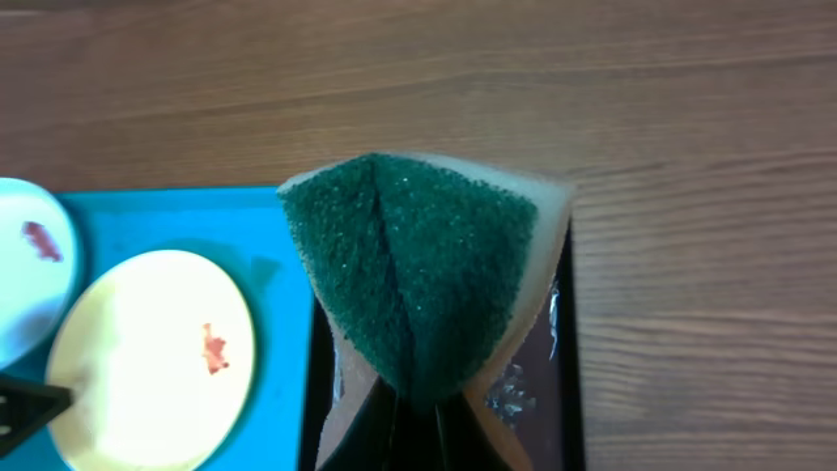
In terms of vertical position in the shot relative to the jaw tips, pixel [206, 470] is further down.
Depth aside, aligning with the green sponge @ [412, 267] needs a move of 0 millimetres to the left and 31 millimetres up.
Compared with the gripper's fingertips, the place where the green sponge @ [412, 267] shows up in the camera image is higher.
